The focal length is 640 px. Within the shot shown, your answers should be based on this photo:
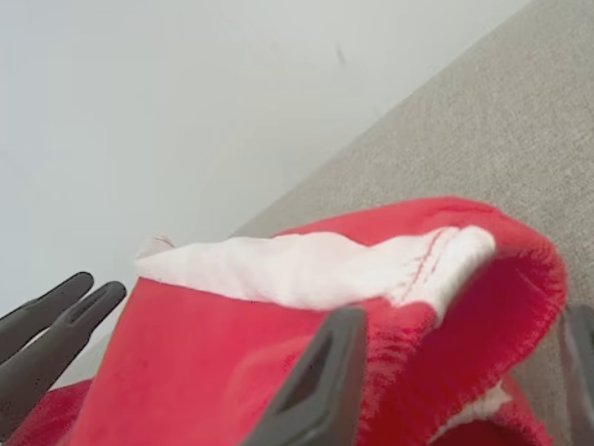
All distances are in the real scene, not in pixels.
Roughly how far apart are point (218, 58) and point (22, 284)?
305 millimetres

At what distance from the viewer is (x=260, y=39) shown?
500mm

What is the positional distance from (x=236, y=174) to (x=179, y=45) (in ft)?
0.38

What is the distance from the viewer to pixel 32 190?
603mm

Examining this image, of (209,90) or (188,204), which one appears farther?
(188,204)

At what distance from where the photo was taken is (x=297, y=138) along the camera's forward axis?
0.55m

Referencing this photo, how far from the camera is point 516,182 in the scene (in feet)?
0.64

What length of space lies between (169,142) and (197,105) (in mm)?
44

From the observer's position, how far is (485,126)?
229 millimetres

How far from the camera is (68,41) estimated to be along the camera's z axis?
51.7 cm

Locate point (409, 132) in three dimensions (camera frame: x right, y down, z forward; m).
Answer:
(0.048, -0.040, 0.275)

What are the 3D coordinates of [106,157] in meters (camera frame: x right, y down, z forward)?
(-0.149, -0.051, 0.577)

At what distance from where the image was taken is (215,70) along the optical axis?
0.52 meters

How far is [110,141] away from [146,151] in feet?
0.09

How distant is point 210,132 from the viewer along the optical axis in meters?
0.55

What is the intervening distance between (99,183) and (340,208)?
0.36 m

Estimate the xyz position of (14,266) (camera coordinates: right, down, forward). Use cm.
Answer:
(-24.8, 4.1, 65.8)

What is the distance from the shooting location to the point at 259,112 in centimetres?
53.7
